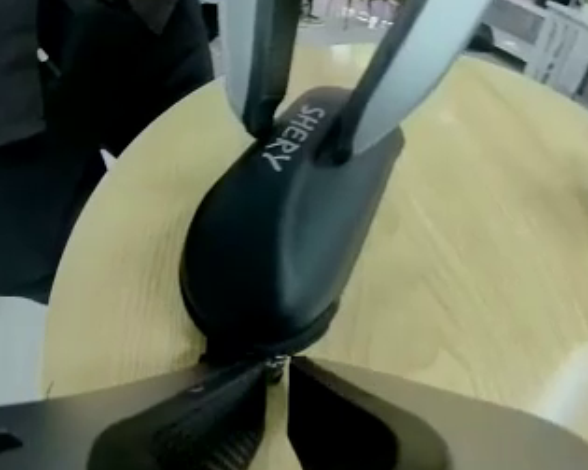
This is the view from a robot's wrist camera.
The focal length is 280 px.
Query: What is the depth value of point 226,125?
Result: 22.2 centimeters from the camera.
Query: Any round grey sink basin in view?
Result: no
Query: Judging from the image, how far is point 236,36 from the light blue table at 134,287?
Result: There isn't a light blue table in this view.
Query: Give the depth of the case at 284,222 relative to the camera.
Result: Roughly 9.8 centimeters.
